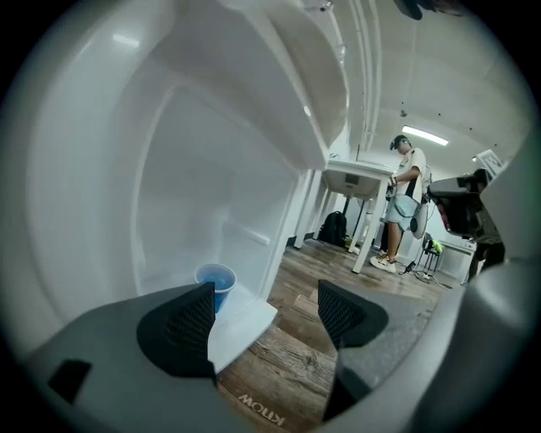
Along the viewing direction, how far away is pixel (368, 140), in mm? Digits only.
2723

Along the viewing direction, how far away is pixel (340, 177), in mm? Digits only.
1004

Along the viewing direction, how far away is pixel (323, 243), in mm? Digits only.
1530

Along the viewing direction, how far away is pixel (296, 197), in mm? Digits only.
246

